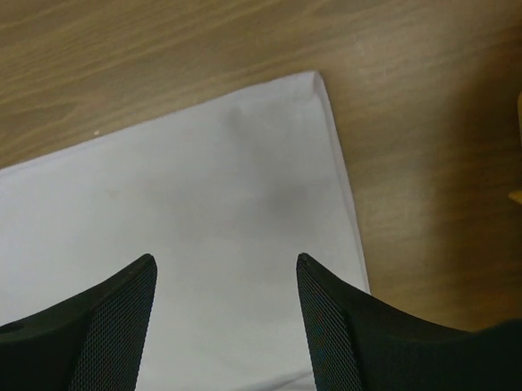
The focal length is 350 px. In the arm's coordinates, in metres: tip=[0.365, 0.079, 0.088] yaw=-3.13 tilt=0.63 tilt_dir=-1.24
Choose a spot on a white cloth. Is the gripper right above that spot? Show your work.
White cloth: pixel (224, 187)
Going straight down, the gripper lands at: (253, 218)
Error right in the image ~ -0.018 m
Error up in the image ~ 0.018 m
Image right, in the arm's axes = (cos(yaw), sin(yaw)) = (cos(-3.13), sin(-3.13)) = (-1.000, -0.012)
Image up, in the arm's axes = (-sin(yaw), cos(yaw)) = (0.012, -1.000)
Move = error right * image right + error up * image up = -0.018 * (-1.000, -0.012) + 0.018 * (0.012, -1.000) = (0.018, -0.018) m
Goal = tip + move = (0.365, 0.079) + (0.018, -0.018) = (0.383, 0.061) m
Length of the move = sqrt(0.018**2 + (-0.018)**2) = 0.025 m
Lined up (within 0.02 m)? 0.025 >= 0.02, so no
